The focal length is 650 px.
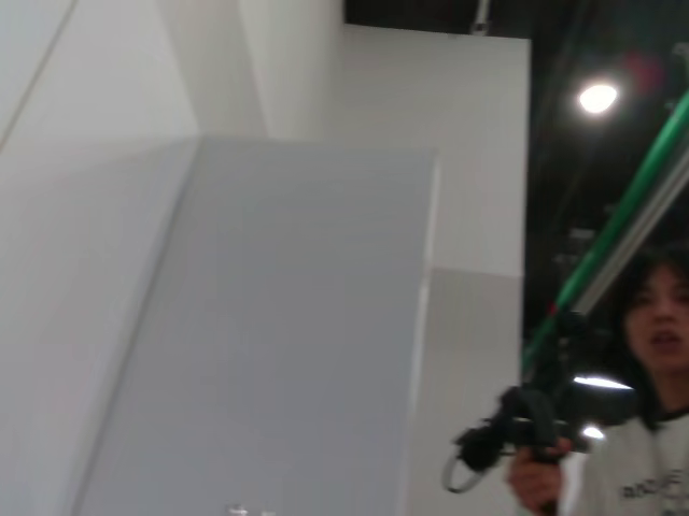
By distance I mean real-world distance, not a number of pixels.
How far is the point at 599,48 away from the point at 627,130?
65.3cm

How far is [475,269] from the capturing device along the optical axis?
2236 millimetres

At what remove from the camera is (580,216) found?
5.292 m

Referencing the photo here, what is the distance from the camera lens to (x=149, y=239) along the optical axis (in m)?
0.916

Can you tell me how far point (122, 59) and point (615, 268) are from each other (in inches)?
170.53

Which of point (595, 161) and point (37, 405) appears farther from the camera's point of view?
point (595, 161)

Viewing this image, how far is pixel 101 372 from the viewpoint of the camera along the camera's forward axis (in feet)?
2.681

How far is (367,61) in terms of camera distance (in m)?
2.777

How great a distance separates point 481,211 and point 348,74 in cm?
85.1

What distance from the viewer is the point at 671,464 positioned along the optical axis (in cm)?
107.1

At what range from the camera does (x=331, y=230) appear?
38.96 inches

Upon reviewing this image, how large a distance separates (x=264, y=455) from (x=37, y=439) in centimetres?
26.7

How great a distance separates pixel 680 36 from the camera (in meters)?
3.981

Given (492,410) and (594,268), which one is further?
(594,268)

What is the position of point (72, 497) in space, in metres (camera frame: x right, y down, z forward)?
(-0.311, 0.277, 0.777)

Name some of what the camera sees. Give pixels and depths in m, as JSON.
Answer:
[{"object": "person", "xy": [646, 430], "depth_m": 1.133}]

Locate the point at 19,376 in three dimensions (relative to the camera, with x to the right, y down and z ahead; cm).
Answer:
(-30.8, 11.2, 64.3)

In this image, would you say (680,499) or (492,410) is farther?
(492,410)
